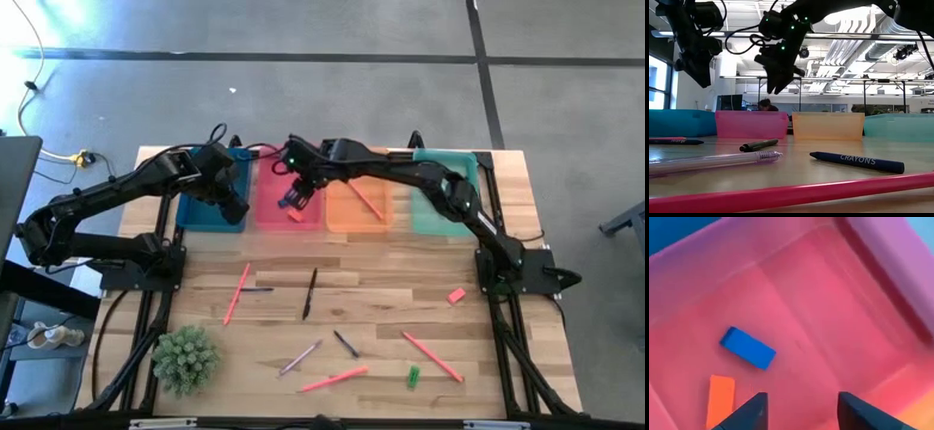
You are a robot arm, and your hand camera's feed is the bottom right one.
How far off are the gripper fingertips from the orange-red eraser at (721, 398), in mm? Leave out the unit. 132
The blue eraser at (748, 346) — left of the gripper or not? Yes.
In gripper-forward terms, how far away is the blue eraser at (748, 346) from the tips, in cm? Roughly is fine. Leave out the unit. 12
